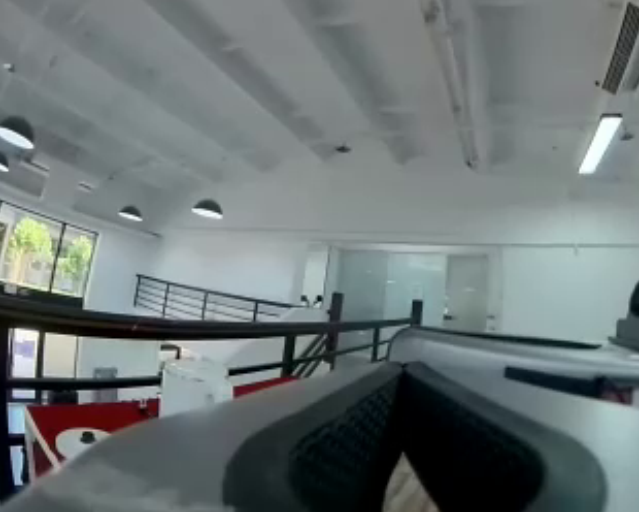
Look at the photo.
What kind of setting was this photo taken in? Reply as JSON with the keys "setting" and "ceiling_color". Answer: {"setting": "indoor room with railings", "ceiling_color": "white"}
depth from camera for the spot near <198, 378>
Give it in m. Answer: 0.61
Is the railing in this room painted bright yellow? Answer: No, the railing is black.
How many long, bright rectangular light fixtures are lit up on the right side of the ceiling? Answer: Just one
Tell me if the spot at pixel <260, 40> is nearer to the camera than 2 metres. Answer: no
